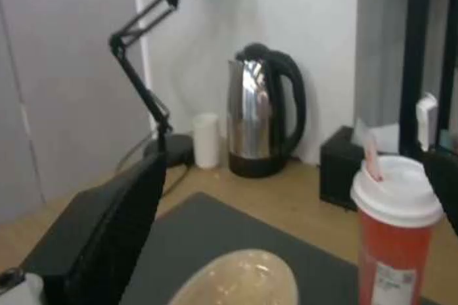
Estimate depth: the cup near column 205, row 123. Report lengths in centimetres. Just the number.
80.6
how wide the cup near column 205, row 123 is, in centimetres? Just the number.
6.4
